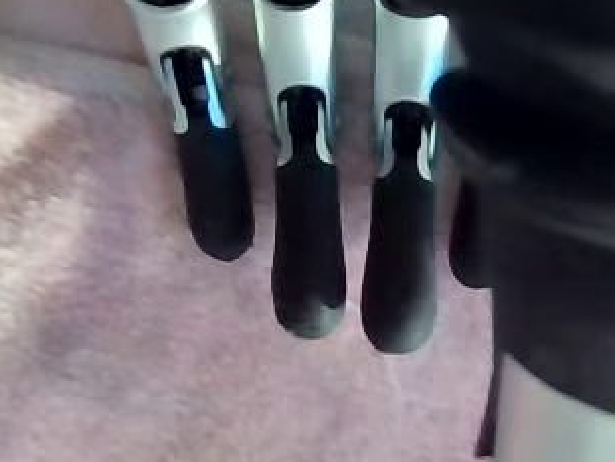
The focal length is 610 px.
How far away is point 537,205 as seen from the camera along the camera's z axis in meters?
0.059

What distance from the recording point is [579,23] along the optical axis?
0.048m

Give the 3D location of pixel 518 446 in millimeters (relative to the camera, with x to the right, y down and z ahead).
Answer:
(27, 27, 77)

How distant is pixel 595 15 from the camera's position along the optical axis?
4.7 cm

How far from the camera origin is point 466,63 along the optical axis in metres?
0.065

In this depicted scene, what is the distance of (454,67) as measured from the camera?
7.0 cm

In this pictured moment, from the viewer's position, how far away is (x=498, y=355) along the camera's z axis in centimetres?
8.0

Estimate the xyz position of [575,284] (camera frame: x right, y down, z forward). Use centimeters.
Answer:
(2.7, 0.6, 6.0)

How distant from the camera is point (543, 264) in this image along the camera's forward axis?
0.063 meters

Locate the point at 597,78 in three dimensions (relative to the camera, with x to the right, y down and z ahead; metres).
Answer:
(0.026, -0.013, 0.050)

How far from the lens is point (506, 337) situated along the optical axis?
0.075m

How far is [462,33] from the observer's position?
0.063 metres
